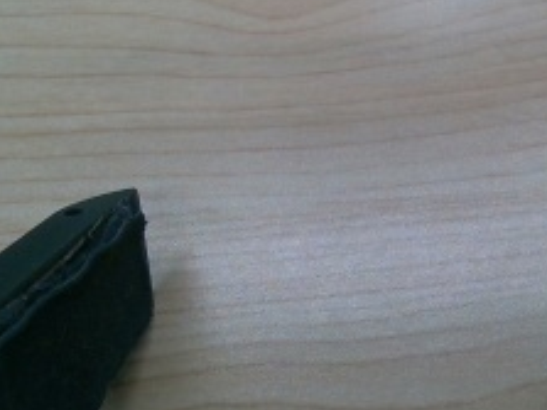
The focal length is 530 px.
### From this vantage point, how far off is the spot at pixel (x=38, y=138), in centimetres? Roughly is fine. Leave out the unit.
15

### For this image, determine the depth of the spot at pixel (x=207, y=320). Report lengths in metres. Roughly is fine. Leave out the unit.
0.12

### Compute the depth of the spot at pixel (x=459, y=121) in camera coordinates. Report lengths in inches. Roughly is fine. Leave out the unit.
5

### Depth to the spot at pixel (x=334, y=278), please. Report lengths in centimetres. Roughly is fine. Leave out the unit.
12

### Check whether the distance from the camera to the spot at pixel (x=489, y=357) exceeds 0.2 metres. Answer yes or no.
No.

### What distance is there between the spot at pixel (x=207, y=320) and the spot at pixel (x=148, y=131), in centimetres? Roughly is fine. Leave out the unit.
6

